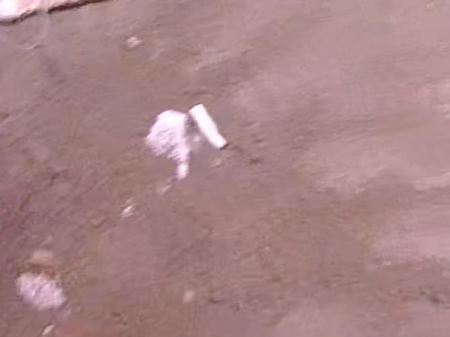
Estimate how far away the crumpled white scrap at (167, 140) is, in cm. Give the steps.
Endpoints: (170, 109), (177, 178)
Physical size ≈ 6.1 cm
Apparent size = √((177 - 170)² + (178 - 109)²) = 69 px
Focal length ≈ 540 px
Depth = focal length · physical size / apparent size = 540 · 6.1 / 69 = 47.7 cm
